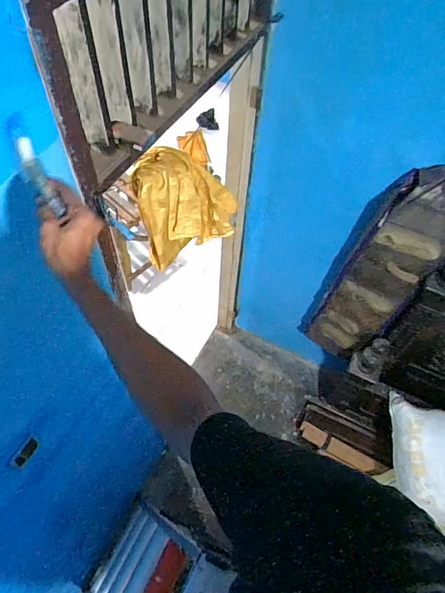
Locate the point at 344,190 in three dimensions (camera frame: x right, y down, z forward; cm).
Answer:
(44.2, -38.4, 148.2)

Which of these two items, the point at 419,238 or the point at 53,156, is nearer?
the point at 53,156

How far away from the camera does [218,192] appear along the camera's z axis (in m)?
1.056

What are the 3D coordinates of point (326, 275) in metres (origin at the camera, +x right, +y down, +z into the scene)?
(0.439, -0.089, 1.735)

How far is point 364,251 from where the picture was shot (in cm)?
152.6

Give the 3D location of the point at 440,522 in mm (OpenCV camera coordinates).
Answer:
(840, 874, 1581)

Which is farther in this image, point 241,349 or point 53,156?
point 241,349

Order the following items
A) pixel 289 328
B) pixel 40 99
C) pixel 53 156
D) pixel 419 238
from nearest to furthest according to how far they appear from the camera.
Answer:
1. pixel 40 99
2. pixel 53 156
3. pixel 419 238
4. pixel 289 328

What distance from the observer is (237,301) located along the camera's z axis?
88.21 inches

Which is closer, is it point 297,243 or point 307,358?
point 297,243

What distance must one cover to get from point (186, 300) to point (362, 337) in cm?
116.1

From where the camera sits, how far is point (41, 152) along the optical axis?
0.642 metres

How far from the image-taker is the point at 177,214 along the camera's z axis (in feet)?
3.295

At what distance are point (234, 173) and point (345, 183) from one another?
0.406m

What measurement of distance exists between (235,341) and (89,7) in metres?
1.798

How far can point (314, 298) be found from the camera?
6.125ft

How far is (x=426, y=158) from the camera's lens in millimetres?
1170

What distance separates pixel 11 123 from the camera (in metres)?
0.579

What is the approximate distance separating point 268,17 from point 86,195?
2.574 ft

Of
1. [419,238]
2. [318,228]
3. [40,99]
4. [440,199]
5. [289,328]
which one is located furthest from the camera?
[289,328]

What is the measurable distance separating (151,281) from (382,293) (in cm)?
145.6

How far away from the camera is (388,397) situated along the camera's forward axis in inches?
69.26

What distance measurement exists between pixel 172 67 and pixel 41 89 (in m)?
0.401
